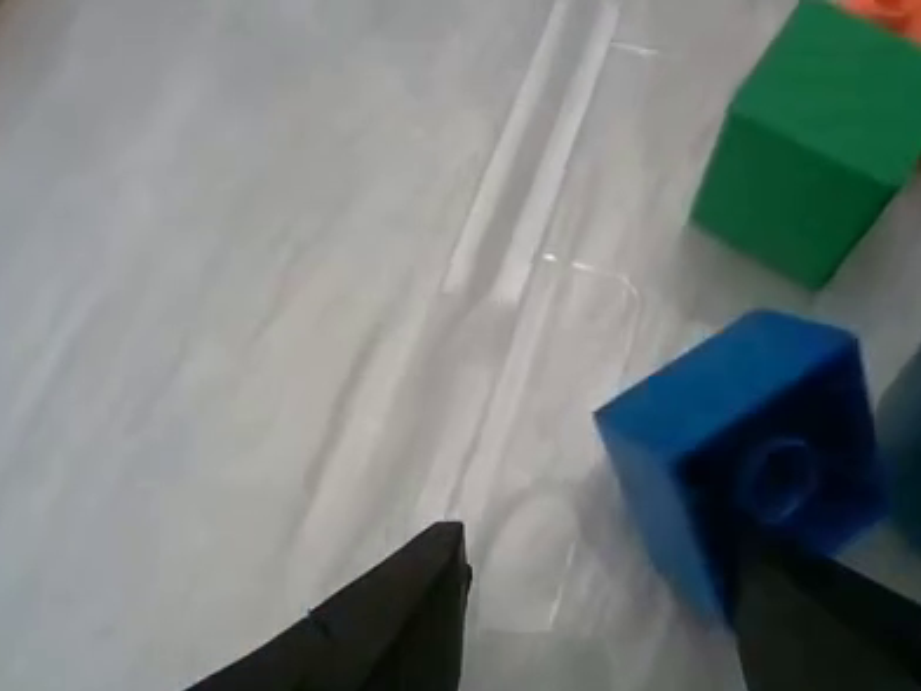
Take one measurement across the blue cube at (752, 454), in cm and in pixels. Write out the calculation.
Actual span: about 3.8 cm
Edges: (637, 521), (865, 390)
Apparent span = sqrt((865 - 637)^2 + (521 - 390)^2) = 263 px
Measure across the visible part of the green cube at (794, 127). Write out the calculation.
Actual span: about 3.0 cm
Edges: (735, 95), (900, 186)
Apparent span = sqrt((900 - 735)^2 + (186 - 95)^2) = 188 px
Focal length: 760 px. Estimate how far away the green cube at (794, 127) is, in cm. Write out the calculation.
Depth = focal length * actual span / apparent span = 760 * 3.0 / 188 = 12.1 cm
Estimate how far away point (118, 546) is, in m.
0.129
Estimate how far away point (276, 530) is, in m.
0.130
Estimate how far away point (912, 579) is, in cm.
12.6
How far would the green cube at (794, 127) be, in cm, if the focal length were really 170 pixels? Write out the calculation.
Depth = focal length * actual span / apparent span = 170 * 3.0 / 188 = 2.7 cm
